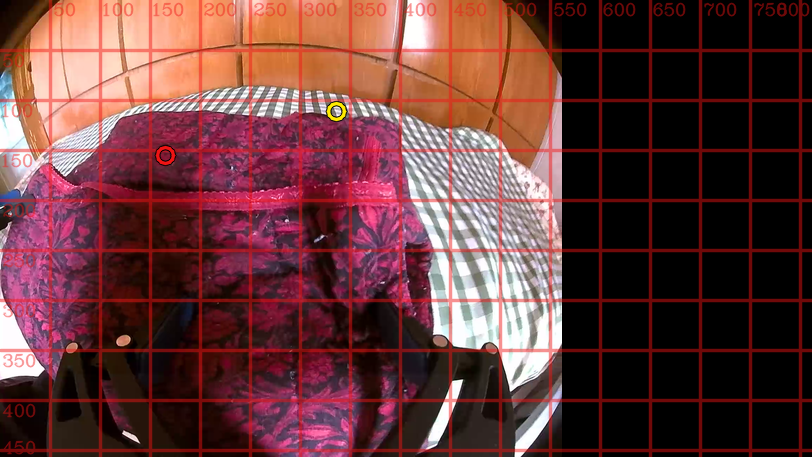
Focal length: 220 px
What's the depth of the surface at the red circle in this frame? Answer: 6.1 in.
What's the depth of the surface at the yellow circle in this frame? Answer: 14.2 in.
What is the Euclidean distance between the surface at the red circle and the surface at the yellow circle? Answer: 13.3 in.
